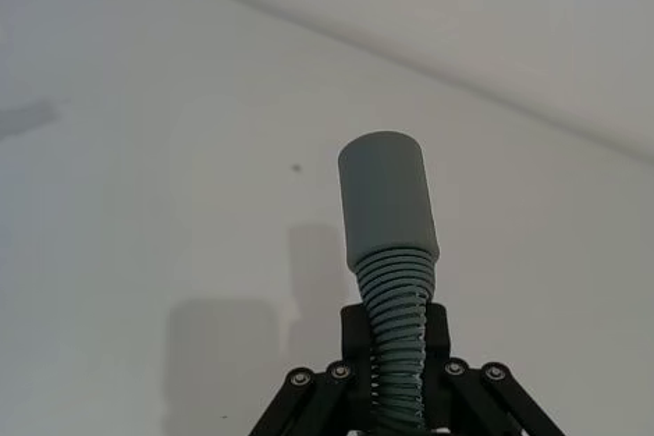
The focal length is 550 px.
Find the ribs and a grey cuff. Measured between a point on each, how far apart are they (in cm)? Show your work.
Ribs: at (394, 294), depth: about 16.3 cm
Grey cuff: at (387, 195), depth: about 17.2 cm
Difference in the image plane: about 3.0 cm
Depth difference = 17.2 - 16.3 = 0.9 cm
Straight-line distance = sqrt(difference in the image plane^2 + depth difference^2) = sqrt(3.0^2 + 0.9^2) = 3.1 cm
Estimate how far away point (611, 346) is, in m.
0.261
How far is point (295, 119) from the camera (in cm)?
31.4
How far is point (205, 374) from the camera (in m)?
0.229
